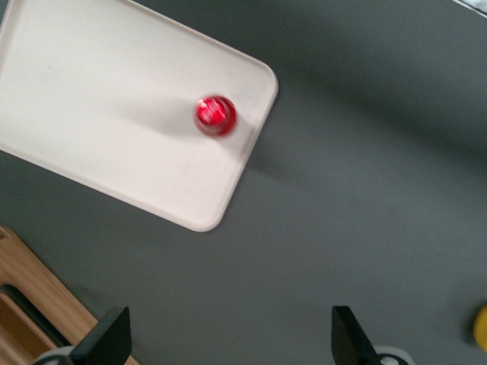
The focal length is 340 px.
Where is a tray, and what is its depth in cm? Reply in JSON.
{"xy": [93, 99], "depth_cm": 49.3}
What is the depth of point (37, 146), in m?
0.500
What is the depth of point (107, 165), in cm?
50.9
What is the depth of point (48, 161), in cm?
50.4
